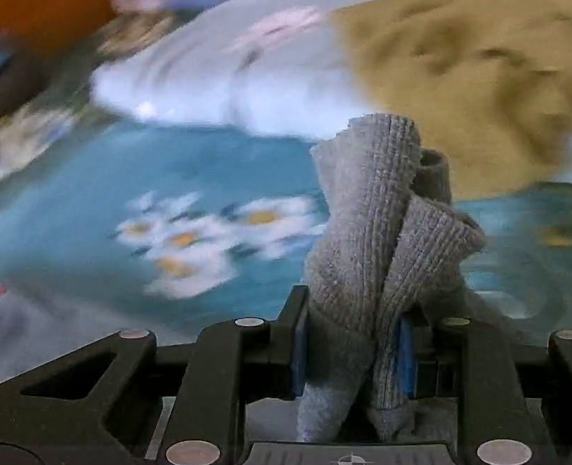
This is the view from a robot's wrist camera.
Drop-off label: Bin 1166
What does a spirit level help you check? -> A spirit level helps you check whether a surface is truly horizontal or vertical.
distance camera the spot at [429, 266] -> Its depth is about 0.113 meters.
Which is nearest the camera out of the grey garment @ [384, 231] and the spot at [509, 376]? -> The spot at [509, 376] is closest.
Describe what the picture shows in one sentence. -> A black gripper holds a bunched grey knitted fabric above a blue surface printed with white daisies, with pale and mustard-yellow cloth blurred behind it.
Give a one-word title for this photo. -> Grip
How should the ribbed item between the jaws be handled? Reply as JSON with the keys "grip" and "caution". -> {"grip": "pinch a gathered fold firmly", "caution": "lift slowly so the knit does not snag or stretch"}
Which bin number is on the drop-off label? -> The drop-off label says Bin 1166.
